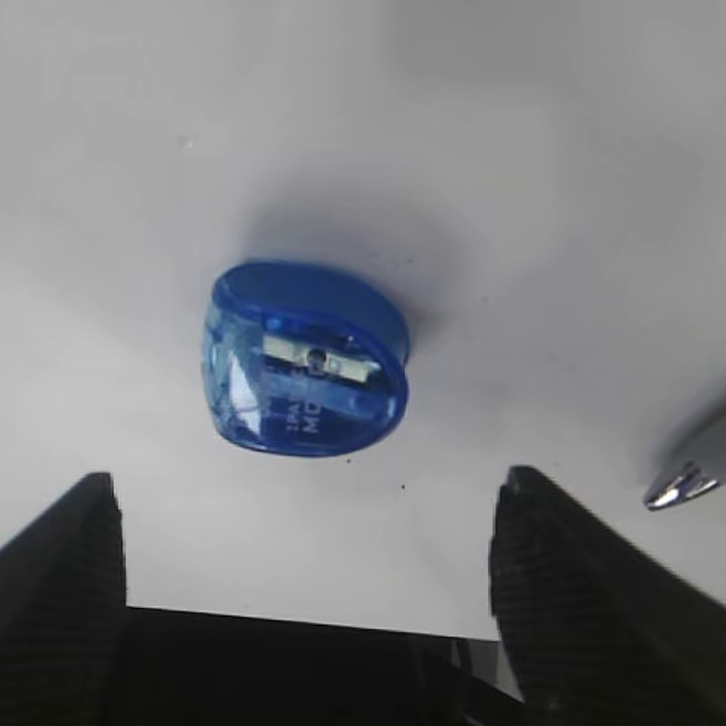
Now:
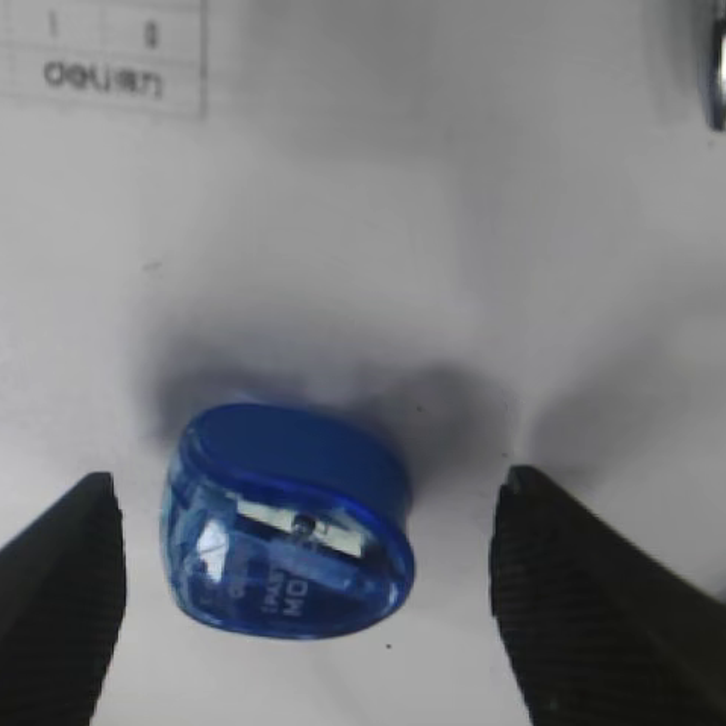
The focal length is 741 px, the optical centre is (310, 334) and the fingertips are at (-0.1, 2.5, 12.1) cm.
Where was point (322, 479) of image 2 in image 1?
[332, 312]
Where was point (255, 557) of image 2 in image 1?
[278, 384]
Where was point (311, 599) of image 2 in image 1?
[325, 418]
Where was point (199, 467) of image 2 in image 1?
[230, 307]
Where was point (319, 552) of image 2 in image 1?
[330, 380]
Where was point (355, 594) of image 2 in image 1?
[360, 414]
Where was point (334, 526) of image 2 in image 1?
[342, 357]
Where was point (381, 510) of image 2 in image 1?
[381, 341]
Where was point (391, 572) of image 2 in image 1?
[389, 390]
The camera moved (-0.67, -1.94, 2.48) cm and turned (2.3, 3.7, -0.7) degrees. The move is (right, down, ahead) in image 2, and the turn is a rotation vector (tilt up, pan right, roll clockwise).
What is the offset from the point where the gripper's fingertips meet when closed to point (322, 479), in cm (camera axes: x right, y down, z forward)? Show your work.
Same point in image 1: (332, 312)
Lens distortion: small
With the camera's turn undone = (332, 312) rotated by (-2.3, -3.7, 0.7) degrees = (284, 342)
Parallax in y = 342 - 479 = -137 px
Pixels from centre = 342 - 334 = 8 px
Depth = (focal length × move down - pixels from centre × move ahead) / parallax = (741 × (-1.94) - 8 × 2.48) / (-137) = (-1437.54 - 19.84) / (-137) = -1457.38 / (-137) = 10.6 cm
Right of the camera = (x - centre x) × depth / focal length = (322 - 310) × 10.6 / 741 = 0.2 cm
Down from the camera = (y - centre y) × depth / focal length = (479 - 334) × 10.6 / 741 = 2.1 cm
From the fingertips = (right, down, depth) - fingertips = (0.2, 2.1, 10.6) - (-0.1, 2.5, 12.1) = (0.3, -0.4, -1.5) cm
If I closed now, would that point be between the fingertips? yes
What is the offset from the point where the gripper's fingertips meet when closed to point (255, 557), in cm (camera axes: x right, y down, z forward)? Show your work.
Same point in image 1: (278, 384)
Lens distortion: small
With the camera's turn undone = (278, 384) rotated by (-2.3, -3.7, 0.7) degrees = (229, 414)
Parallax in y = 414 - 557 = -143 px
Pixels from centre = 414 - 334 = 80 px
Depth = (focal length × move down - pixels from centre × move ahead) / parallax = (741 × (-1.94) - 80 × 2.48) / (-143) = (-1437.54 - 198.4) / (-143) = -1635.94 / (-143) = 11.4 cm
Right of the camera = (x - centre x) × depth / focal length = (255 - 310) × 11.4 / 741 = -0.8 cm
Down from the camera = (y - centre y) × depth / focal length = (557 - 334) × 11.4 / 741 = 3.4 cm
From the fingertips = (right, down, depth) - fingertips = (-0.8, 3.4, 11.4) - (-0.1, 2.5, 12.1) = (-0.7, 0.9, -0.7) cm
If I closed now, would that point be between the fingertips? yes
